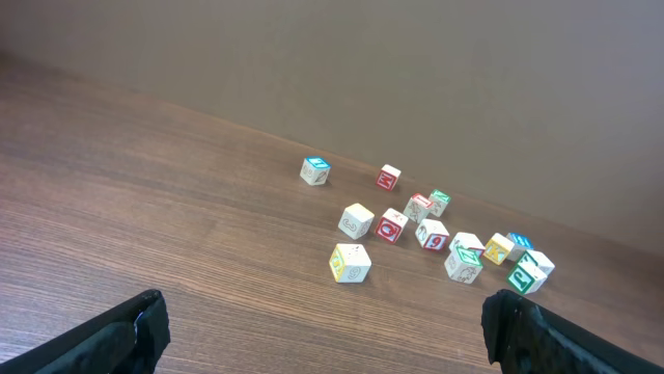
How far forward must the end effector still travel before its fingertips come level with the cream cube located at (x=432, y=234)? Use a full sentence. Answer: The cream cube located at (x=432, y=234) lies ahead of the gripper tips, along the gripper axis, by 30.2 centimeters.
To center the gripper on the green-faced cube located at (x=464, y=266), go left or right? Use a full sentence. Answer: Relative to the end effector, the green-faced cube located at (x=464, y=266) falls on the right.
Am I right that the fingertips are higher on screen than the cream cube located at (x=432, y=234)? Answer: No.
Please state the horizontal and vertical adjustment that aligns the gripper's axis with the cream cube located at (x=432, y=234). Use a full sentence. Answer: In the gripper frame, pointing the fingers straight at the cream cube located at (x=432, y=234) calls for a shift of 13.0 centimeters to the right and 17.8 centimeters down.
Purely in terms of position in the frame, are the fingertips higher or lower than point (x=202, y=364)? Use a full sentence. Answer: In the frame, the fingertips appear higher than point (x=202, y=364).
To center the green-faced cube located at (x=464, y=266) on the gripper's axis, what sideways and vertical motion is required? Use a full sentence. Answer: To center the green-faced cube located at (x=464, y=266) on the tool axis, the gripper moves 15.8 centimeters to the right and 19.2 centimeters down.
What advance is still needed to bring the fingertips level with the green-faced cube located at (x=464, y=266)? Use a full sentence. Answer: The forward distance from the fingertips along the gripper's pointing direction to the green-faced cube located at (x=464, y=266) is 25.3 centimeters.
